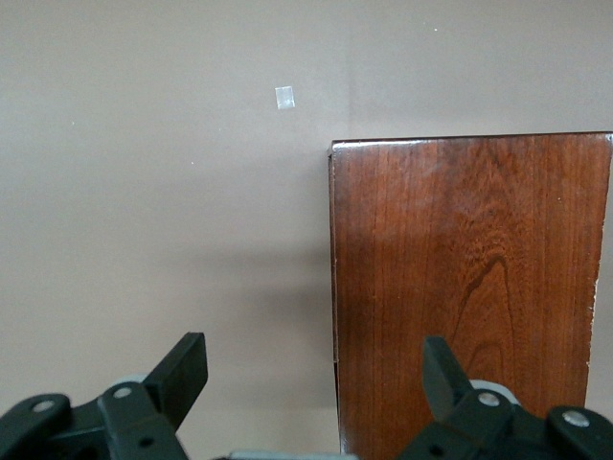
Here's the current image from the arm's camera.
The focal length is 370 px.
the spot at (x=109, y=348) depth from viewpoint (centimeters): 60.5
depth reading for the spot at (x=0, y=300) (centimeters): 59.3
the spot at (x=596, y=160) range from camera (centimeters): 33.6
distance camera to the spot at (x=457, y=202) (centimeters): 34.4
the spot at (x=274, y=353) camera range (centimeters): 60.1
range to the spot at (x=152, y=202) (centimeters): 55.9
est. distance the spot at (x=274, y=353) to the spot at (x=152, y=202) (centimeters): 30.3
